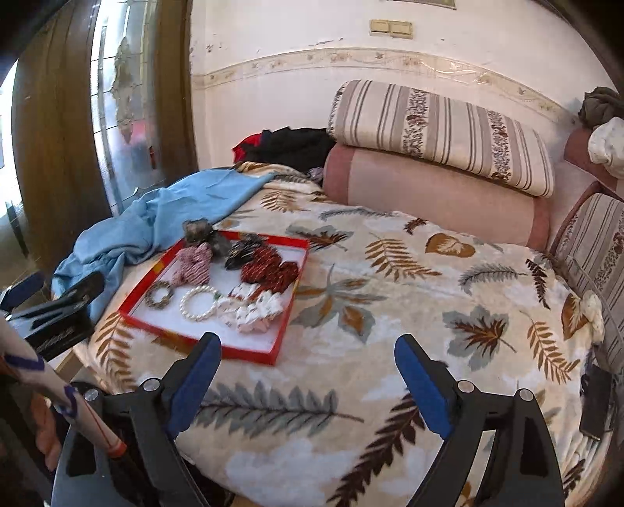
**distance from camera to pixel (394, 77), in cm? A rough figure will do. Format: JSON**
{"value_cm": 66}

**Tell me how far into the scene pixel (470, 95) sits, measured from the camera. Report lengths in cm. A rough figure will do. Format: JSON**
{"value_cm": 57}

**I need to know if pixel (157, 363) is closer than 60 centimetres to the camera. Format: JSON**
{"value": true}

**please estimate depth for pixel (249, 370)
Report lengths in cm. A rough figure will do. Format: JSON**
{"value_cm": 26}

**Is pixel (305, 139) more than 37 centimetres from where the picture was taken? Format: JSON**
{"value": true}

